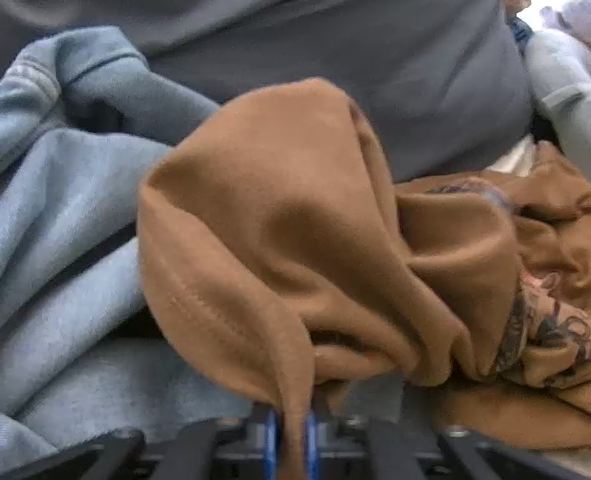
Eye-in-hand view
depth reading for pixel 19,28: 23.1cm
sensor-to-pixel 431,326 distance: 17.1cm
real distance pixel 431,326 to pixel 439,100: 30.0cm
pixel 317,199 depth from viewpoint: 15.4cm
measured depth of pixel 69,161: 18.8cm
pixel 134,197 range from camera: 19.7cm
pixel 428,448 camera range: 8.7cm
